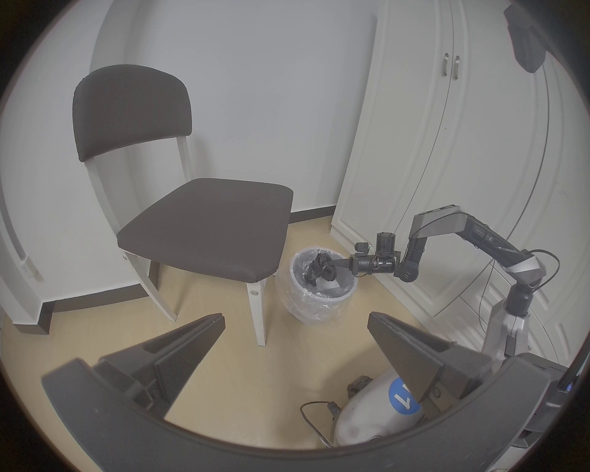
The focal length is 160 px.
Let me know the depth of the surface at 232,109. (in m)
Maybe 0.552 m.
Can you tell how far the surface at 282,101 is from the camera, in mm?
628 mm, roughly.
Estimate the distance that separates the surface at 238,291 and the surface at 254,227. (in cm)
It's about 47.2 cm.
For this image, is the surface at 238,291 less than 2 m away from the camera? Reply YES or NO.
YES.
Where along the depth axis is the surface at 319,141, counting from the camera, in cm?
Its depth is about 86.8 cm.
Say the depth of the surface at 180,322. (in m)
0.491 m, roughly.
